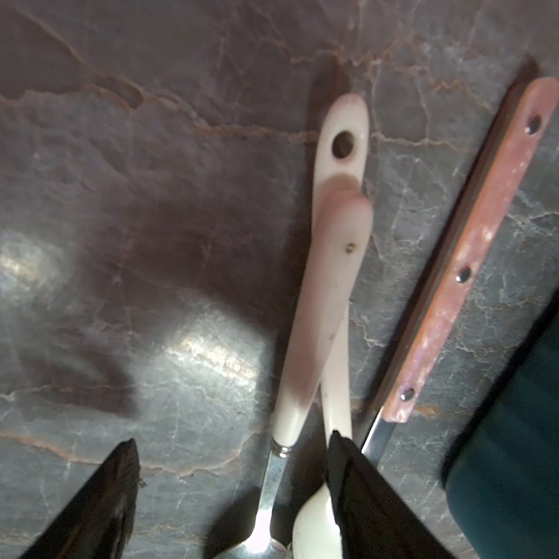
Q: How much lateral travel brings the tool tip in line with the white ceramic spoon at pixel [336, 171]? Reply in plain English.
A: 2.8 cm right to line up with the white ceramic spoon at pixel [336, 171].
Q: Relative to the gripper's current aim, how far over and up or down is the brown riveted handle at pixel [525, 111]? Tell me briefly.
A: 8.6 cm right and 8.7 cm up in the tool frame.
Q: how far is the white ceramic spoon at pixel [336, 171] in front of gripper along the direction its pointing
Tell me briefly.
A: Looks like 2.7 cm.
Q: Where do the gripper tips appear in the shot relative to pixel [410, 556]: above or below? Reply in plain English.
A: The gripper tips appear above pixel [410, 556] in the shot.
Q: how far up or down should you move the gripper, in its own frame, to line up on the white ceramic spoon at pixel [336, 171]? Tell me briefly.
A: Move the gripper 7.3 cm up.
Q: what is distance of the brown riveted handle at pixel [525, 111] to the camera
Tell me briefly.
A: It's about 9.3 cm away.
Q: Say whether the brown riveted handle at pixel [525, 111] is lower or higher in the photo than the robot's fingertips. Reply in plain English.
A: The brown riveted handle at pixel [525, 111] is higher in the photo.
